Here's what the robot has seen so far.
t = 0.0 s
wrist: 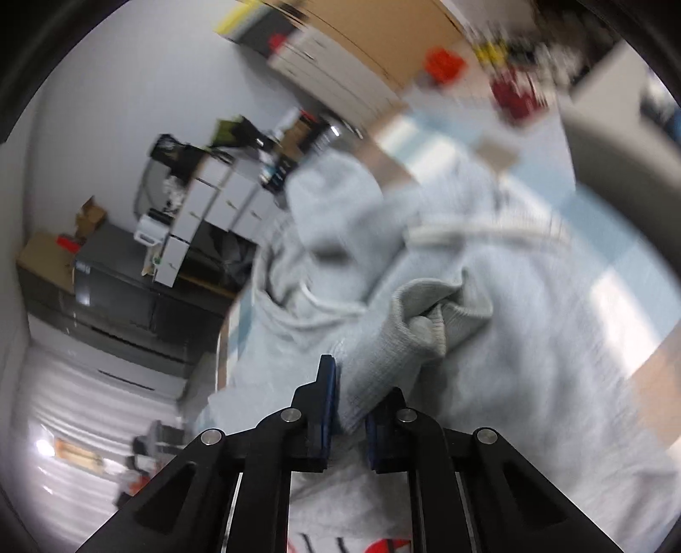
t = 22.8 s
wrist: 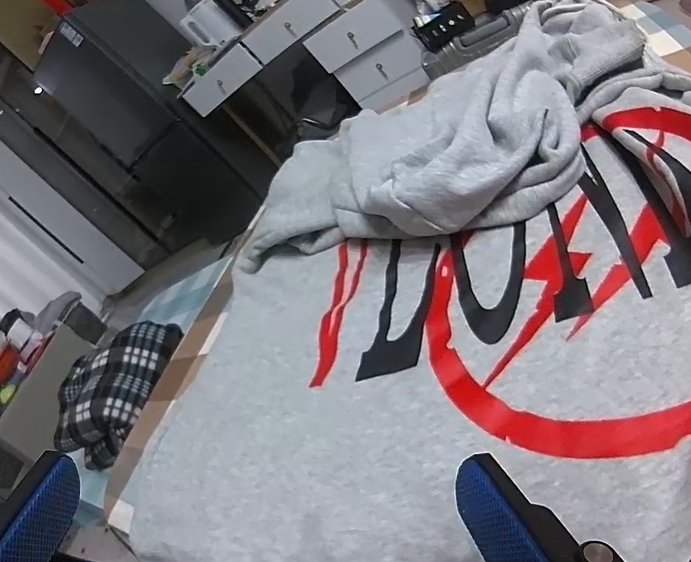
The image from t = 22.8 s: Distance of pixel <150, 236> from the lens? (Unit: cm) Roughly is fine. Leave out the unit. 254
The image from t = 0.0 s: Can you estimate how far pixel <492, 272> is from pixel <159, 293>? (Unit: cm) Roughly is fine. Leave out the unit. 185
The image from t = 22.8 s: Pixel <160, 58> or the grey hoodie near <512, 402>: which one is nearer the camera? grey hoodie near <512, 402>
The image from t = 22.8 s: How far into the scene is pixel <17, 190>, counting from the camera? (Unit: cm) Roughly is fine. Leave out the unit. 246
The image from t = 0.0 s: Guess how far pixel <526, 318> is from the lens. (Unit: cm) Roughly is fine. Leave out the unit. 12
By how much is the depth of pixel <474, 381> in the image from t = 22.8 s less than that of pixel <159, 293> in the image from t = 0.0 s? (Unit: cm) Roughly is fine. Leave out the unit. 120
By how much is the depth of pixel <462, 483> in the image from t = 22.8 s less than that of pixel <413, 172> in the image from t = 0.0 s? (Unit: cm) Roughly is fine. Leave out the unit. 19
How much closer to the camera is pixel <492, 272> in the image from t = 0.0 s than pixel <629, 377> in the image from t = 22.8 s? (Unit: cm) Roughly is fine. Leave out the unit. 4
